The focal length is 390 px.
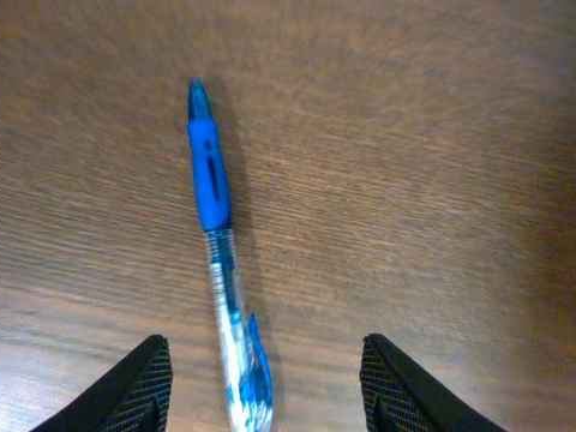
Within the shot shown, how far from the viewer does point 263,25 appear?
0.509 ft

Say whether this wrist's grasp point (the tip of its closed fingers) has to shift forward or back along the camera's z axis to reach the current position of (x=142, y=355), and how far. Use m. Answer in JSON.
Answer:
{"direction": "back", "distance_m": 0.017}

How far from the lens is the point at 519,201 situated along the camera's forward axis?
0.154 metres

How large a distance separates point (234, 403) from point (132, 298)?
0.054m

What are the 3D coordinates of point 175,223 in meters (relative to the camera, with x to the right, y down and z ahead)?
(-0.043, 0.003, 0.148)

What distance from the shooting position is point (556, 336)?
0.494 ft

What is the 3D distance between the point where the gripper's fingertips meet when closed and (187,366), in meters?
0.063

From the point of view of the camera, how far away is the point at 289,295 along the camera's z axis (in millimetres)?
148

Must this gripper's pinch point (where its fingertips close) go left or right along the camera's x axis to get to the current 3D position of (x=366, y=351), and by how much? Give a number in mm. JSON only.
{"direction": "right", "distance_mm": 24}

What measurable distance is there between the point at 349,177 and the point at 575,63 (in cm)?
10.2

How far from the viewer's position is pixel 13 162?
0.147 meters

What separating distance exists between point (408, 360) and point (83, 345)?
122 millimetres

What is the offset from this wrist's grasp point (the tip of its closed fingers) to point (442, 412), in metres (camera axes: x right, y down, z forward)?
(0.029, -0.004, -0.035)

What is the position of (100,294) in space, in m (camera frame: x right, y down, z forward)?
(-0.072, 0.030, 0.145)

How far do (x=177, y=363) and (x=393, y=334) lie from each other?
0.269 feet

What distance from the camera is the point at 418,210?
152mm

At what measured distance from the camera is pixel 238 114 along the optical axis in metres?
0.152

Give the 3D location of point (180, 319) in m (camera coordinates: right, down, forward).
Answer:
(-0.041, 0.039, 0.145)

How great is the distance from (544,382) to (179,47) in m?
0.191

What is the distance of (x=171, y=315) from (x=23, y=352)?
58 mm

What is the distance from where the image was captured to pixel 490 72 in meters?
0.157

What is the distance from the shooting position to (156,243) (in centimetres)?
14.7
